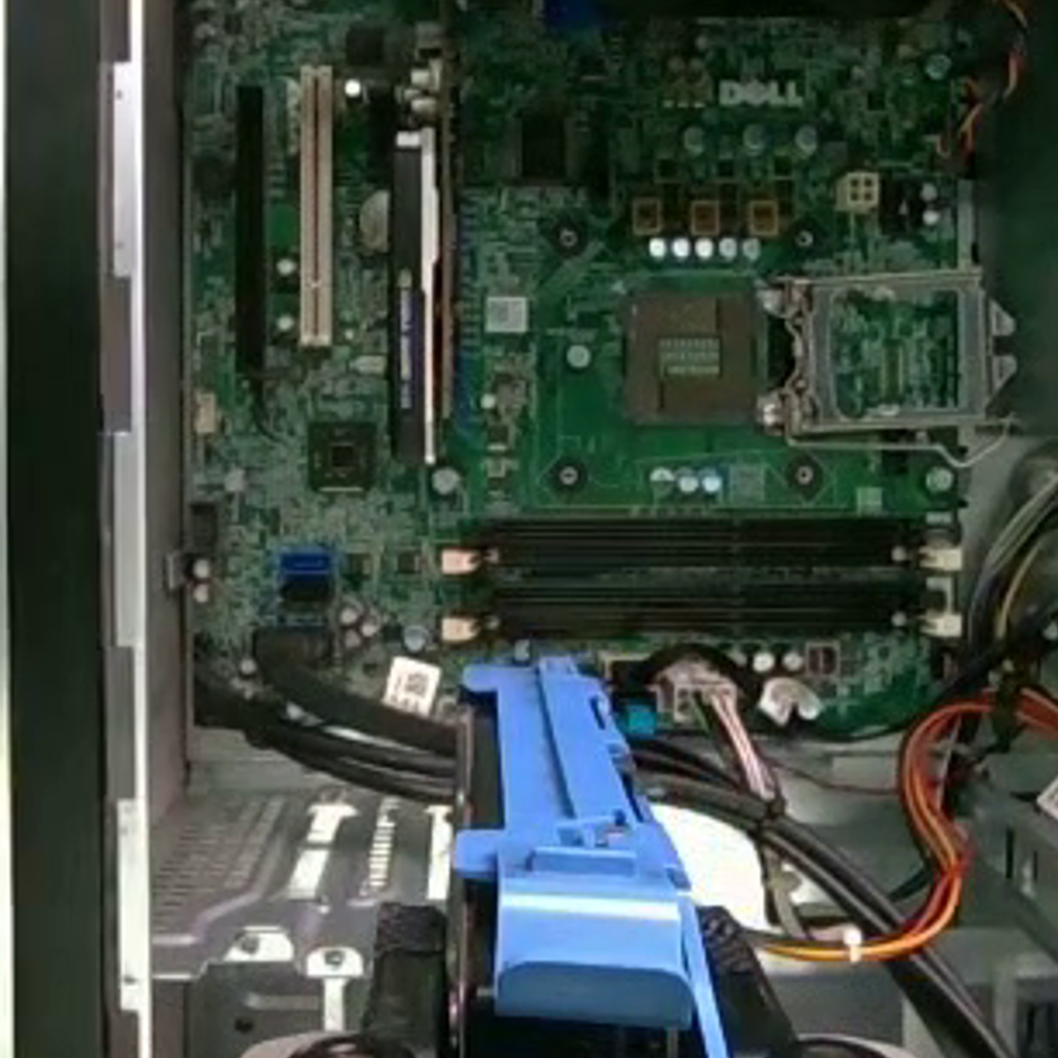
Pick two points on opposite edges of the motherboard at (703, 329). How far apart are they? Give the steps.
Actual size ≈ 24.6 cm
Edge pixels: (193, 309), (991, 341)
Size in the image = √((991 - 193)² + (341 - 309)²) = 799 px
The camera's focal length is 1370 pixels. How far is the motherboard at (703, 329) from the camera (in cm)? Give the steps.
Distance from the camera = focal length · actual size / size in the image = 1370 · 24.6 / 799 = 42.2 cm
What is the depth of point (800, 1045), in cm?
11.4
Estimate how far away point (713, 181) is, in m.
0.43
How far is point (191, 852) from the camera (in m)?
0.37
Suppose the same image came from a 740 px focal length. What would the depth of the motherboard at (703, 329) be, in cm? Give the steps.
Distance from the camera = focal length · actual size / size in the image = 740 · 24.6 / 799 = 22.8 cm
